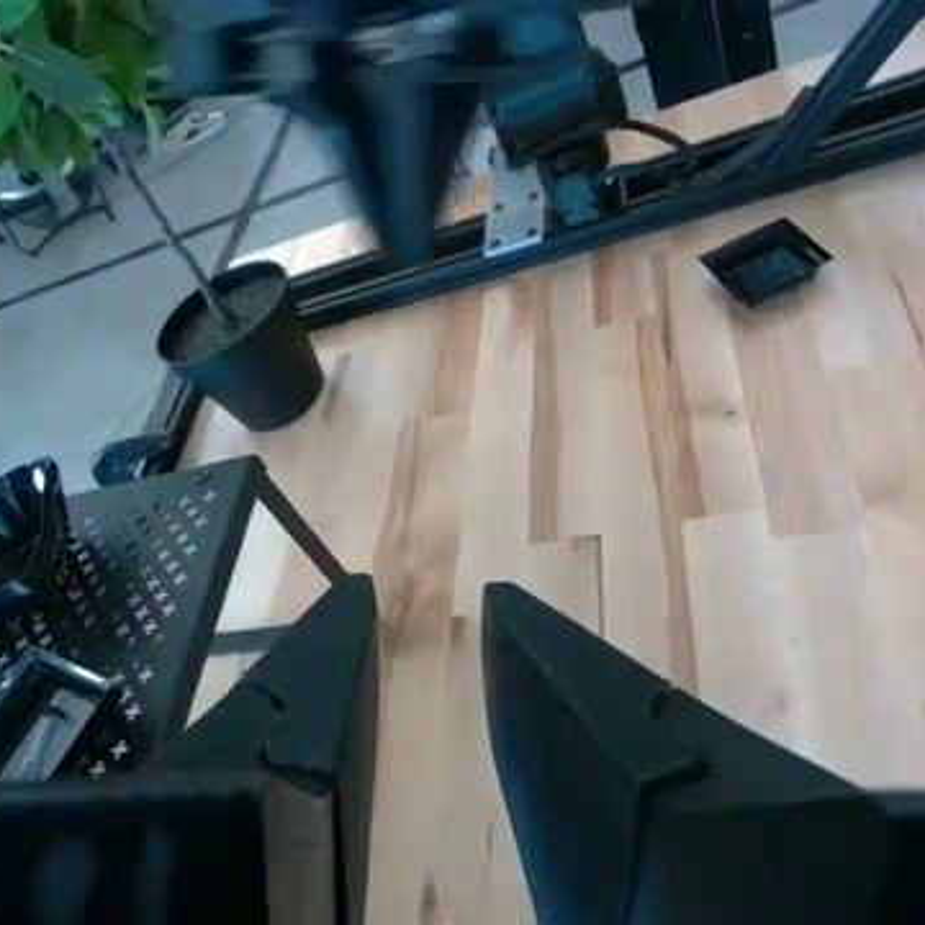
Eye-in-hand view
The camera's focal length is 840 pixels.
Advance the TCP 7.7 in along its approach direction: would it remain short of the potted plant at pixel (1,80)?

yes

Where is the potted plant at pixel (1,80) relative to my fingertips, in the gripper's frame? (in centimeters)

Go 19.0 cm to the left, 9.7 cm up and 35.5 cm forward.

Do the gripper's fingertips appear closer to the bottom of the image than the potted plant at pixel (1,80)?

Yes.

